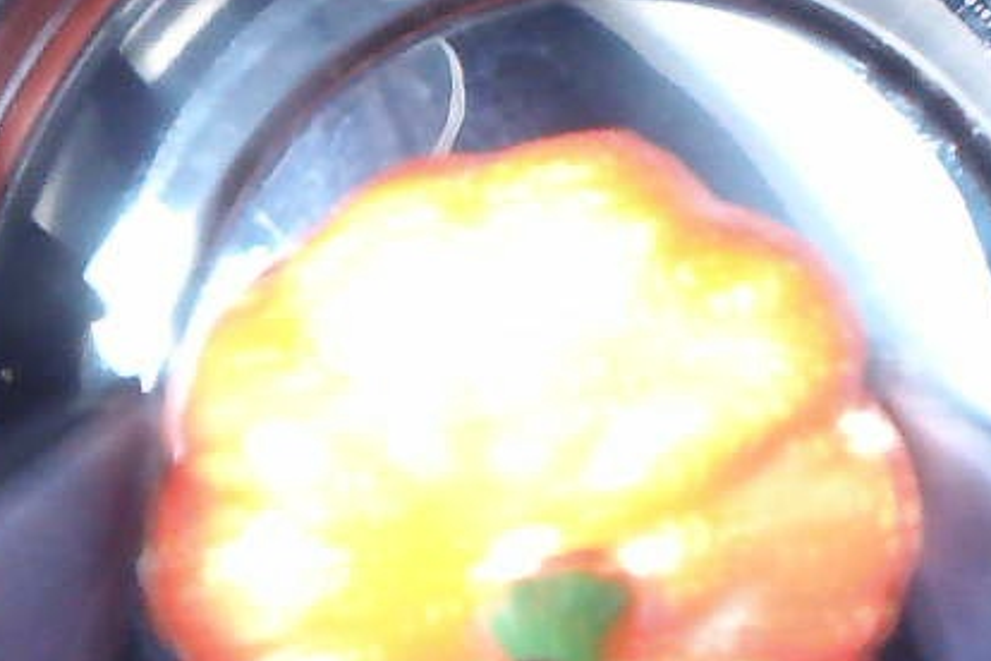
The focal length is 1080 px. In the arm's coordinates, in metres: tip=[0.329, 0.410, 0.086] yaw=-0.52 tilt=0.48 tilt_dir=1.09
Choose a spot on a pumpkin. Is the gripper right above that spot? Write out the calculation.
Pumpkin: pixel (537, 449)
Spot straight below the gripper: (520, 389)
Gap right in the image ~ 0.002 m
Gap up in the image ~ -0.002 m
Image right, in the arm's axes = (cos(yaw), sin(yaw)) = (cos(-0.52), sin(-0.52)) = (0.868, -0.497)
Image up, in the arm's axes = (-sin(yaw), cos(yaw)) = (0.497, 0.868)
Move = gap right * image right + gap up * image up = 0.002 * (0.868, -0.497) + (-0.002) * (0.497, 0.868) = (0.001, -0.003) m
Goal = tip + move = (0.329, 0.410) + (0.001, -0.003) = (0.330, 0.407) m
Distance to move = sqrt(0.001**2 + (-0.003)**2) = 0.003 m
Lined up (within 0.02 m)? 0.003 < 0.02, so yes
